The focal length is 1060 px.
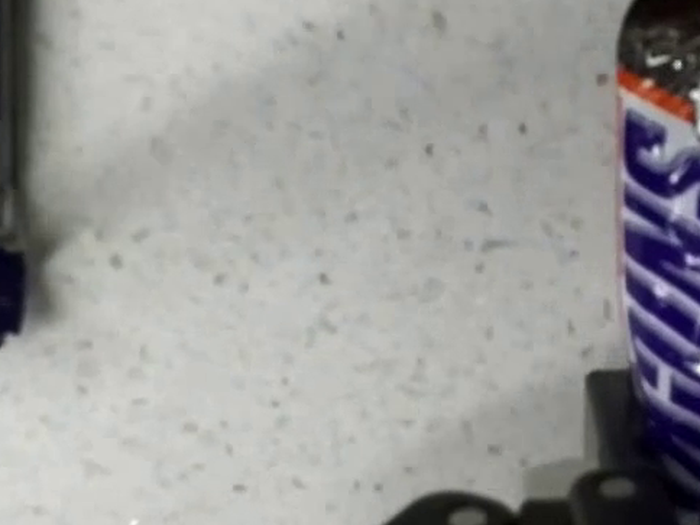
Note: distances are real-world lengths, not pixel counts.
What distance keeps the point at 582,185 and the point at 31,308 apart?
0.298ft

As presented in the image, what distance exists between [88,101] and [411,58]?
49 millimetres

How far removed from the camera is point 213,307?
178mm

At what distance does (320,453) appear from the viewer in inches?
7.37

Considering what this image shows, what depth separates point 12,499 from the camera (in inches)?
7.51

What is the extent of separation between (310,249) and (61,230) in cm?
3.8

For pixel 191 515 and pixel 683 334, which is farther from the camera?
pixel 191 515

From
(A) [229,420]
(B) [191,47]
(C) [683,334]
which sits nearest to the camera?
(C) [683,334]

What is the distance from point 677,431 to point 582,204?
0.152ft

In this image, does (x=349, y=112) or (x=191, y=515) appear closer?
(x=349, y=112)

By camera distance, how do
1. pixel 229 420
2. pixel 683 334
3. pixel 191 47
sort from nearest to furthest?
pixel 683 334 < pixel 191 47 < pixel 229 420

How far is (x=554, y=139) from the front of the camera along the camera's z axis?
167 millimetres

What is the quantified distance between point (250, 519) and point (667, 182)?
0.338 feet

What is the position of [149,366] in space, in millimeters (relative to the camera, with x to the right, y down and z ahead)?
(-33, 18, 182)

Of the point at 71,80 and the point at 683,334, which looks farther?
the point at 71,80

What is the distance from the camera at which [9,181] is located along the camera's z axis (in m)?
0.165

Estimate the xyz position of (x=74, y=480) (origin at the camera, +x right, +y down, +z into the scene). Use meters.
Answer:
(-0.047, 0.038, 0.189)

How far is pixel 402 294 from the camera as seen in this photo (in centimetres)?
17.7

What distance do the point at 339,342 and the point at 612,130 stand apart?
5.7 cm

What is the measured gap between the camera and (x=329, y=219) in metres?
0.172

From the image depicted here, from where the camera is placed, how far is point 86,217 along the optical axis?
173 mm

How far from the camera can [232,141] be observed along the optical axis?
6.61 inches

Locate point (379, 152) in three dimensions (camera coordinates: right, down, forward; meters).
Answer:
(0.005, -0.017, 0.168)
